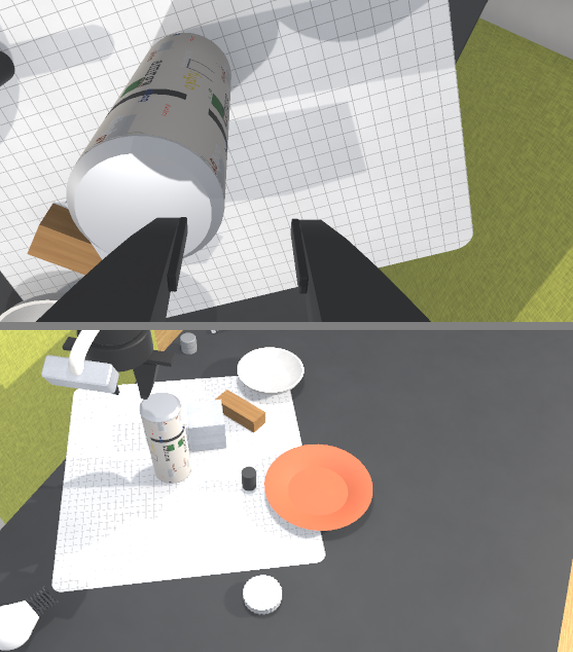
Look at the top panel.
To line the hand up with the block at column 62, row 242, how far left or right, and how far up or down? -> 12.1 centimetres left; 11.9 centimetres down
Could you tell me the side and height adjustment to line the gripper up with the can at column 158, row 148? -> 2.5 centimetres left; 1.3 centimetres up
